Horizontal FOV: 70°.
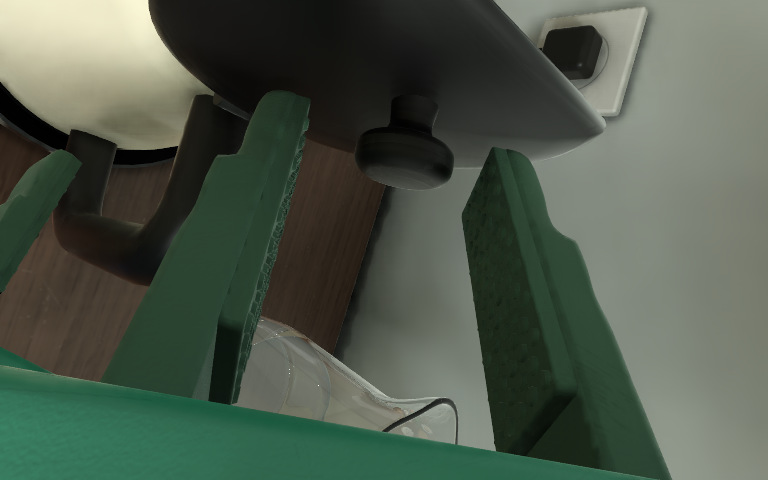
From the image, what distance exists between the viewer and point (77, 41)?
20.7cm

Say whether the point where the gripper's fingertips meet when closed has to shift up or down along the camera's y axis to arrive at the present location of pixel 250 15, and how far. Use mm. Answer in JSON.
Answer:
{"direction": "up", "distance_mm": 19}

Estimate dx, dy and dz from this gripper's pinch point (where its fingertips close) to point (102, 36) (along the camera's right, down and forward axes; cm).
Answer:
(-10.1, -4.5, 5.0)

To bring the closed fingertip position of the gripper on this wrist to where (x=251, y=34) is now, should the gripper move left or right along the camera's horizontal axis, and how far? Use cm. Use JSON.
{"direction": "left", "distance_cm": 3.1}

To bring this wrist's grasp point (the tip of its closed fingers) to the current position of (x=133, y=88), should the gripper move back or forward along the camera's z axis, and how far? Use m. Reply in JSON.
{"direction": "forward", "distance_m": 0.068}

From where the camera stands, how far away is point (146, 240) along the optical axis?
194 mm

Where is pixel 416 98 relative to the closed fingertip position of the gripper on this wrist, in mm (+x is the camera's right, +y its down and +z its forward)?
(6, -7, -15)

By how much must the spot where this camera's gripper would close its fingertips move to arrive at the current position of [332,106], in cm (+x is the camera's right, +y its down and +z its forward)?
(-1.6, -0.9, 0.0)

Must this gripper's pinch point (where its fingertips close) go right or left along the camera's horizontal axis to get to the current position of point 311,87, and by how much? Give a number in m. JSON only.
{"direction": "left", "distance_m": 0.020}

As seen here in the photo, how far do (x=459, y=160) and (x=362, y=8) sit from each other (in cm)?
7.8

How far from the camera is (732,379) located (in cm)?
31.5

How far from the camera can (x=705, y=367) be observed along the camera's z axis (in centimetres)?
32.5

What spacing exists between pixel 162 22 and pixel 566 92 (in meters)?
0.096

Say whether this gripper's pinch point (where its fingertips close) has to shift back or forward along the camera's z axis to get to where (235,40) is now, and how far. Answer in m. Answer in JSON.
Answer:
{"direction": "back", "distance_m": 0.021}

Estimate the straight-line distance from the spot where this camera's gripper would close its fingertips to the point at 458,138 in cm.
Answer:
1.9

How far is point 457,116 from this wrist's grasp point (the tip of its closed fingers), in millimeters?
18

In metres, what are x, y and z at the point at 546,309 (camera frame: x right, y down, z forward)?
(0.027, 0.011, 0.090)

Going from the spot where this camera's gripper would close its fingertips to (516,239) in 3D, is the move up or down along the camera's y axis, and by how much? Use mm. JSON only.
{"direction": "down", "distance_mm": 26}

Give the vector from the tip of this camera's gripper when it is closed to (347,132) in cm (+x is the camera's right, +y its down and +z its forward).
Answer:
(-1.3, -0.6, 1.9)

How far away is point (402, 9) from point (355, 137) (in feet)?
0.222
